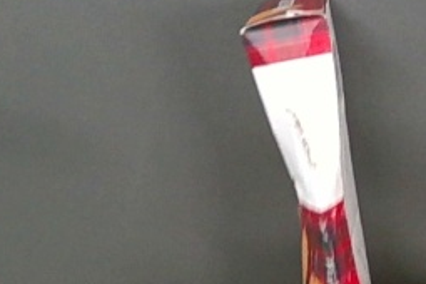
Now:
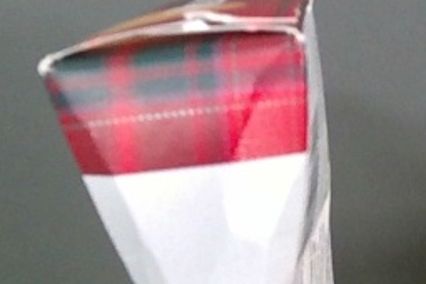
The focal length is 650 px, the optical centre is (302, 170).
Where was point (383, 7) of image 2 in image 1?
[390, 38]
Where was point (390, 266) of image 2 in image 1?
out of view
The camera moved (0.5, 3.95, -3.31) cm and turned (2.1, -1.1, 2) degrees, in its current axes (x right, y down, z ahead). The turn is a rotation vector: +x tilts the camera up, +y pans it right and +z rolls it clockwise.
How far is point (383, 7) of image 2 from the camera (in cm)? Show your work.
Same point in image 1: (390, 38)
Lens distortion: small
Without the rotation = (390, 38) rotated by (-2.1, 1.1, -2) degrees = (398, 59)
Shift in y = 59 - 7 = 52 px
Pixels from centre = 59 - 170 = -111 px
Depth = (focal length · move down - pixels from centre · move ahead) / shift = (650 · 3.95 - (-111) · (-3.31)) / 52 = (2567.5 - 367.41) / 52 = 2200.09 / 52 = 42.3 cm
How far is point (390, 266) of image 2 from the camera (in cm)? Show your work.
Same point in image 1: out of view, so can't triangulate
Depth by eye ≈ 48.0 cm
